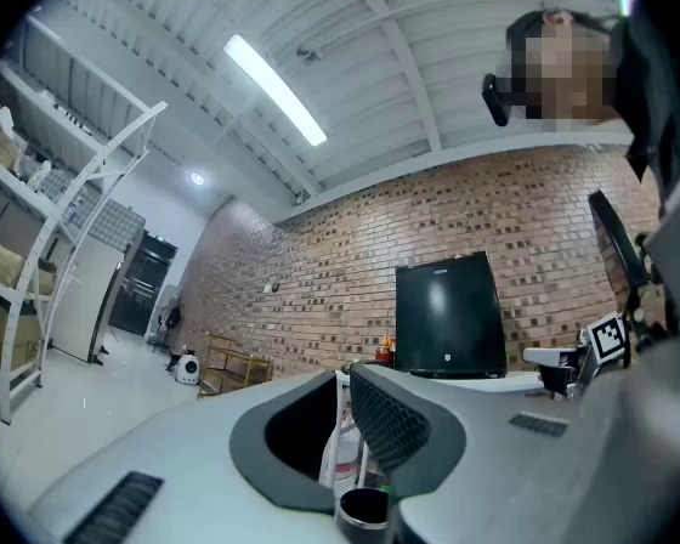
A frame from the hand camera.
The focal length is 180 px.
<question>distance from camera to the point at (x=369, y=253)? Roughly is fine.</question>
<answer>1.5 meters</answer>
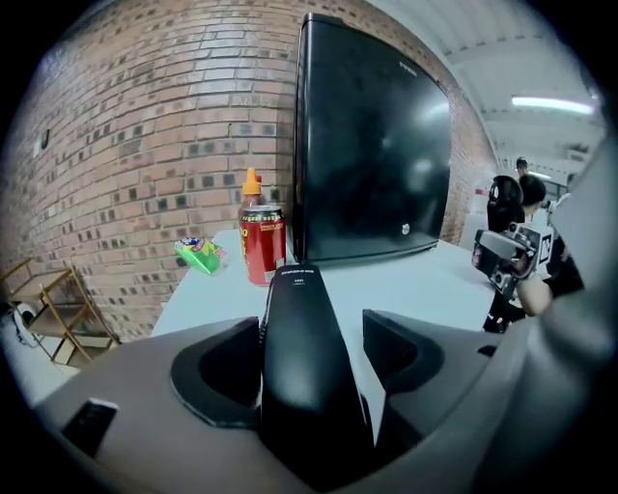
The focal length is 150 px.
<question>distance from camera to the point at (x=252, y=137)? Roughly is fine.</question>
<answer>0.4 meters</answer>
